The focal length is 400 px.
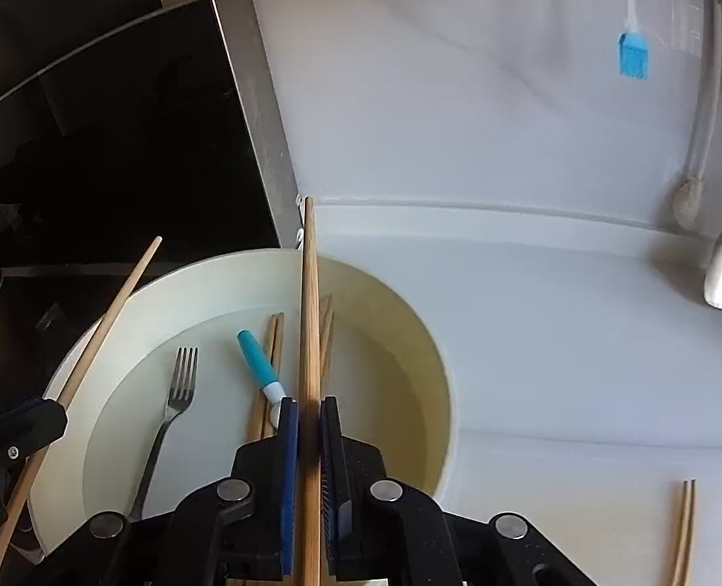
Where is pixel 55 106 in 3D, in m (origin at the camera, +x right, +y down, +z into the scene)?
(-0.330, -0.220, 0.317)

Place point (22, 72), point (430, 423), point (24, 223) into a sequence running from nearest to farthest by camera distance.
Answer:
point (430, 423)
point (22, 72)
point (24, 223)

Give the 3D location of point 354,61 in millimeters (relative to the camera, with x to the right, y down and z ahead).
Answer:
(0, -226, 346)

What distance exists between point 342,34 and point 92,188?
1.095ft

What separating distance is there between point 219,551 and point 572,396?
0.979 feet

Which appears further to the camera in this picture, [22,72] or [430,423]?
[22,72]

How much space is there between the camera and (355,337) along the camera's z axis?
0.32 metres

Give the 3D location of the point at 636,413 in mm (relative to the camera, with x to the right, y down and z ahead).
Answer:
(229, 91, 260)

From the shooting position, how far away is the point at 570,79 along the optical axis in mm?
313

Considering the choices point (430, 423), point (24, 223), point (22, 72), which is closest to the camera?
point (430, 423)

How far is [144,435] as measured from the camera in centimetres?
26.1

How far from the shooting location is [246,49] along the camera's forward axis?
30.7 centimetres

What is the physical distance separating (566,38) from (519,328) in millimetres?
281

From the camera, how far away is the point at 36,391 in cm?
24.0

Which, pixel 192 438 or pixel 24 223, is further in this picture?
pixel 24 223

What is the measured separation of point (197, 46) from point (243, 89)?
58 mm

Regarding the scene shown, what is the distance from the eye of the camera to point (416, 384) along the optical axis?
0.28m

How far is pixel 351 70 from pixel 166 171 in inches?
8.41

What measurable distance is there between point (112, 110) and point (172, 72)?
8.9 cm

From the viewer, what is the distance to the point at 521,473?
9.25 inches

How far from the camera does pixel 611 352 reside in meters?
0.31

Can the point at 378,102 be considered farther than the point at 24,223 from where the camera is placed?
No

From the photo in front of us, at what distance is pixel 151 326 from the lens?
0.32 metres
